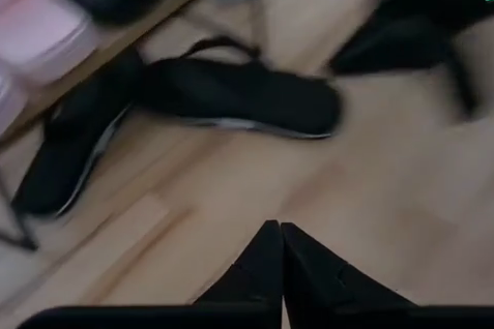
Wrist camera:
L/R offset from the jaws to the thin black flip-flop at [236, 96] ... Left by 0.03 m.
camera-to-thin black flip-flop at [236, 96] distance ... 0.43 m.
